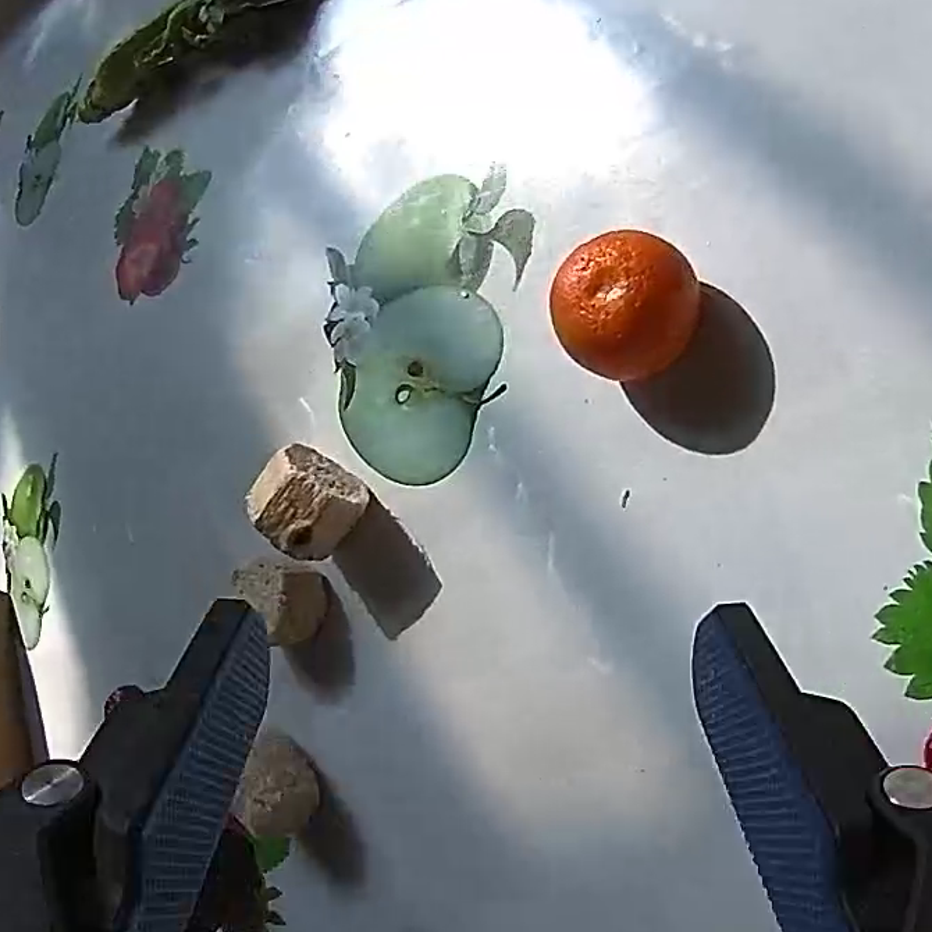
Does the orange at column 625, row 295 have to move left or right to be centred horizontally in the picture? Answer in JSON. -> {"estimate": "left"}
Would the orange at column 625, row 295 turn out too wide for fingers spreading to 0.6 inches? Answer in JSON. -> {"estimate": true}
